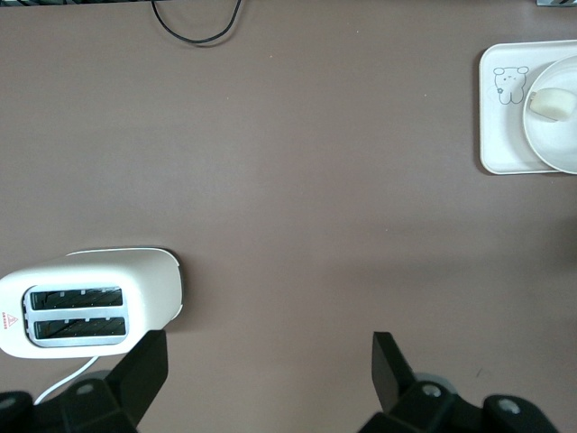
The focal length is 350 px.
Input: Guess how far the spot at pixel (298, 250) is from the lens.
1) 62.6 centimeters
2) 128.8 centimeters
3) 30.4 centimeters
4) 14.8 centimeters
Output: 1
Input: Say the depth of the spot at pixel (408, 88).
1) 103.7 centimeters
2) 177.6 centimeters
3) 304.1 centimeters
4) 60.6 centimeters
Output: 4
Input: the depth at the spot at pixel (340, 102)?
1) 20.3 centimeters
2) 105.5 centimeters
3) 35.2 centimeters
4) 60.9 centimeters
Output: 4
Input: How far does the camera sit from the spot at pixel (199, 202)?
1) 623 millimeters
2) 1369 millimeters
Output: 1
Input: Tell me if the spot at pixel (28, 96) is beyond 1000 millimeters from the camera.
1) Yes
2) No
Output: 2
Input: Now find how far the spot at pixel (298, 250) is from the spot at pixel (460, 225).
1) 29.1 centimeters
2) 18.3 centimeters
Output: 1
